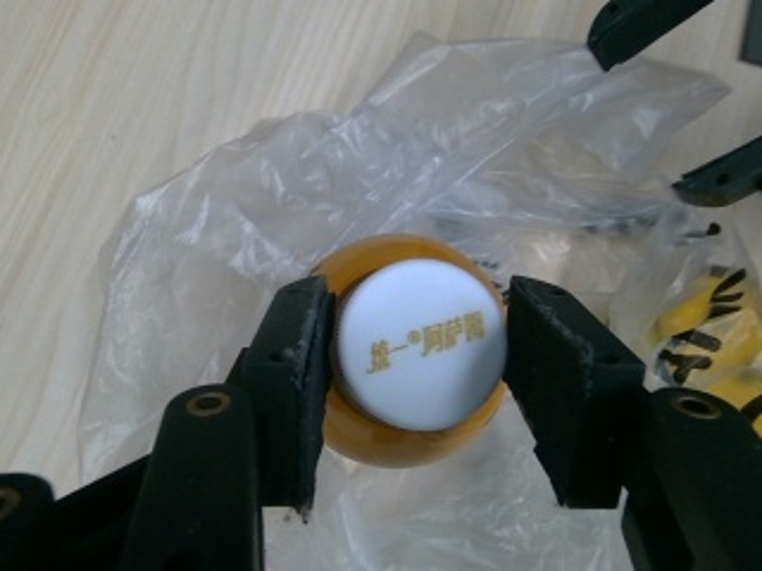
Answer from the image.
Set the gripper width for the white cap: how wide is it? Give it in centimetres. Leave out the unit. 2.9
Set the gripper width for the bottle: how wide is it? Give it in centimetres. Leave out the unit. 3.0
